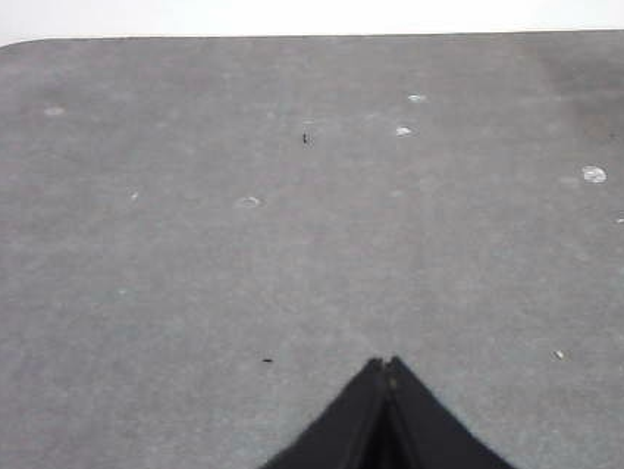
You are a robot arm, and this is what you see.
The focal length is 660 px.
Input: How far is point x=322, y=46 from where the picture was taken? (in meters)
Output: 0.711 meters
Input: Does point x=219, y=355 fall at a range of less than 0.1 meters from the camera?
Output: no
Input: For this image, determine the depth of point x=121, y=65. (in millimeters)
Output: 679 millimeters
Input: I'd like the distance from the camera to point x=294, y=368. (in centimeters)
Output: 30.4 centimeters
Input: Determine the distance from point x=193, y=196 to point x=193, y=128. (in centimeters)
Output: 11.3 centimeters
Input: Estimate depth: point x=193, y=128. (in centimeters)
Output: 54.0 centimeters
